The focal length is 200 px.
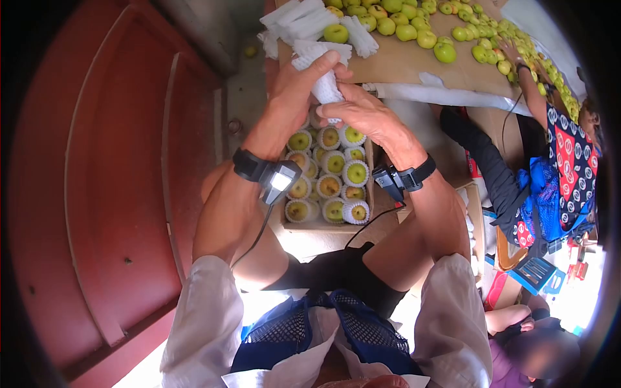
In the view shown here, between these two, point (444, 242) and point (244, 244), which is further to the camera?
point (244, 244)

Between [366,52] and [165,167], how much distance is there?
1.980ft

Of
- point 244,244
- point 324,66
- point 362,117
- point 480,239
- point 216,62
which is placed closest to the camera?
point 324,66

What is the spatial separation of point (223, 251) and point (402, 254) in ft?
1.173

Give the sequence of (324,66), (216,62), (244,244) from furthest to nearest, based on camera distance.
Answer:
1. (216,62)
2. (244,244)
3. (324,66)

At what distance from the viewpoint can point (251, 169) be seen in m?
0.256

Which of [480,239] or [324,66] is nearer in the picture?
[324,66]

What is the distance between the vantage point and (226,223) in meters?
0.278

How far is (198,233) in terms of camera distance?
287 millimetres

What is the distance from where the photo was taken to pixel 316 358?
0.518ft

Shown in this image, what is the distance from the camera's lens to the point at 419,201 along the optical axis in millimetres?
269

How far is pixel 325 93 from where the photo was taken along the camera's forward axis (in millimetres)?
256

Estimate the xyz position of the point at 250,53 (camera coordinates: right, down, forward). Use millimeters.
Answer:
(-302, -770, 790)

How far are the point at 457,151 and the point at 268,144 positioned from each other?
3.098ft

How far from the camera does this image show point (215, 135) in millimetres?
763

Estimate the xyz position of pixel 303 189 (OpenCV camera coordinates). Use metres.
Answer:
(-0.014, -0.036, 0.599)

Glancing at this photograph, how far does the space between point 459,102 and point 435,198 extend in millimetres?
363

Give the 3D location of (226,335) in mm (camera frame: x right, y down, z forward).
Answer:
(-112, 184, 208)

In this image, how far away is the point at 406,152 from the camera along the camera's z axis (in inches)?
9.68

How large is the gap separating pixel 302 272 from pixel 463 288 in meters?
0.449

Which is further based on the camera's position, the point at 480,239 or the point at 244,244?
the point at 480,239

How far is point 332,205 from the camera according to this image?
59.0cm

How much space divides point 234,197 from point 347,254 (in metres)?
0.432
